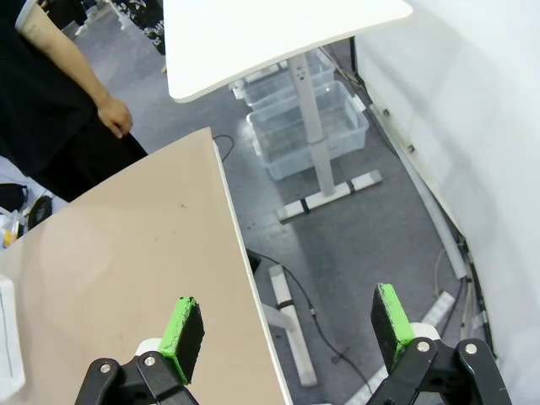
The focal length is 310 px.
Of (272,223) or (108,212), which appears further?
(272,223)

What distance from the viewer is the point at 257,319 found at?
34.4 centimetres

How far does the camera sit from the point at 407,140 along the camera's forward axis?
1484mm

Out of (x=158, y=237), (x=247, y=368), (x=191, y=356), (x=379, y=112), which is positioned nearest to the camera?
(x=191, y=356)

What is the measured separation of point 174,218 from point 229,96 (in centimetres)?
173.0

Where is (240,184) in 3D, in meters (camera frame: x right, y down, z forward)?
(-0.186, -0.133, 1.655)

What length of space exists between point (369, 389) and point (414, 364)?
123.7 cm

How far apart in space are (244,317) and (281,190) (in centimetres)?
124.7

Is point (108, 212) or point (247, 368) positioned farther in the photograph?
point (108, 212)

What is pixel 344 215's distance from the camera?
4.663 feet

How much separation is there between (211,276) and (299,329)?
3.150ft

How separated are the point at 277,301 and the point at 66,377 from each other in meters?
1.017

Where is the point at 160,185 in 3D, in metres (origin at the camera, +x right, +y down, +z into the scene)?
(-0.190, -0.040, 0.490)

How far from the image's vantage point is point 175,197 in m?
0.466

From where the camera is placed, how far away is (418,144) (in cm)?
135.1

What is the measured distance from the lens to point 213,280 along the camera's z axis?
15.08 inches

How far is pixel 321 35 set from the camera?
22.13 inches

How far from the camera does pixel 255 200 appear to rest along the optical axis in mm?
1587

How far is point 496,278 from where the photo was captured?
933 millimetres

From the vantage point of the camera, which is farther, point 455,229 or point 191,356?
point 455,229

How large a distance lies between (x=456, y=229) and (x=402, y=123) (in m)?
0.616

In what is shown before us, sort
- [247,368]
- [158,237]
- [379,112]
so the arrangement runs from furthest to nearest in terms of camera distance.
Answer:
1. [379,112]
2. [158,237]
3. [247,368]

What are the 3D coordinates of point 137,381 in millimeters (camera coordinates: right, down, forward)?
(-44, 55, 80)
